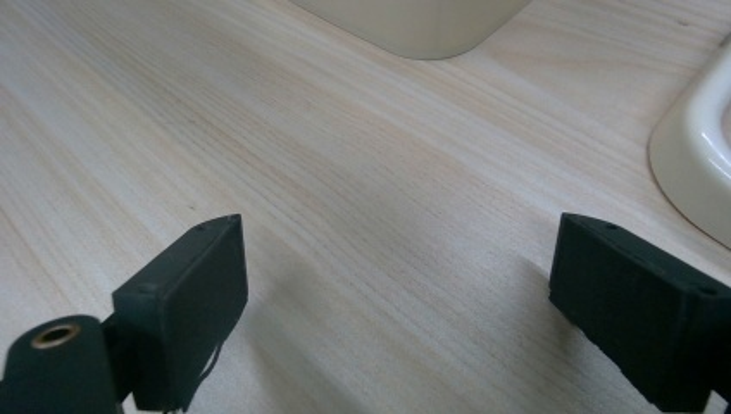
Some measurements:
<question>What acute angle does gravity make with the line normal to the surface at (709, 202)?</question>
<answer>86°.</answer>
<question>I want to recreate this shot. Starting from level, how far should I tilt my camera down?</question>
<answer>60°.</answer>
